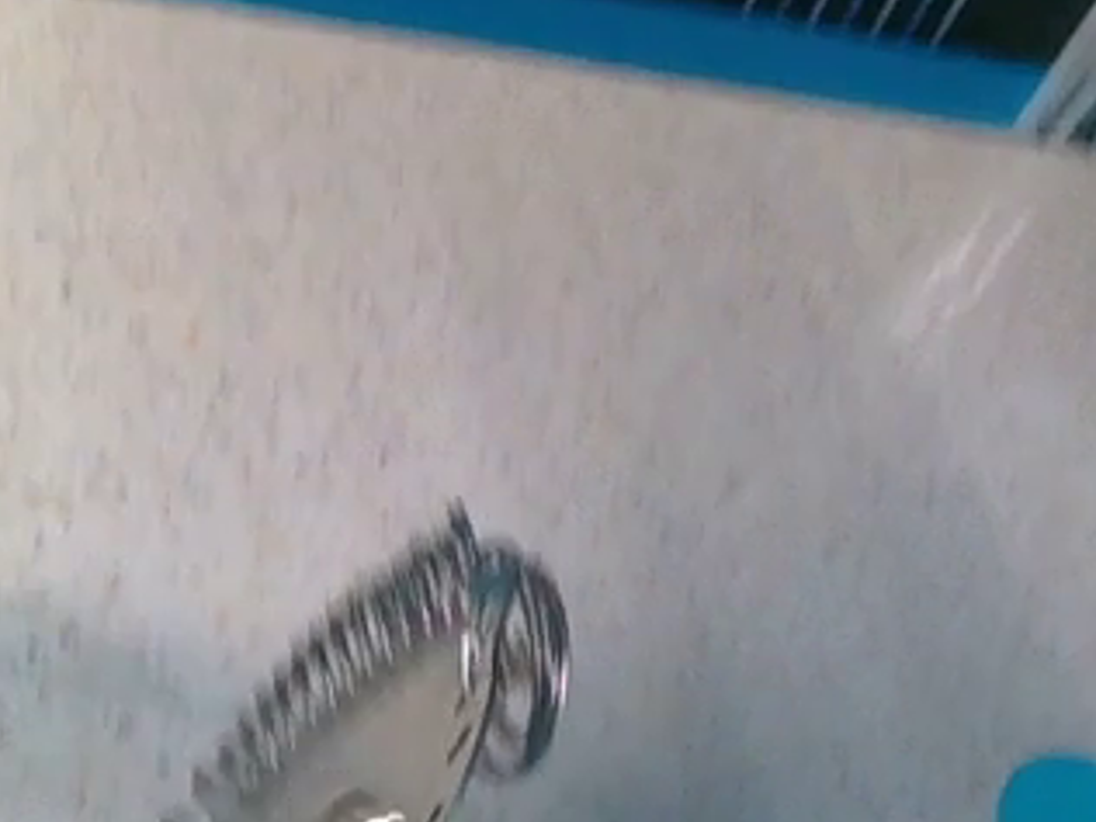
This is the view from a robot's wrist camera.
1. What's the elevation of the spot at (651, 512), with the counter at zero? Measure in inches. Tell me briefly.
It's 0.0in up.
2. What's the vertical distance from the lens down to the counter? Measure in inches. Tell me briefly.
The camera is at 12.2in.
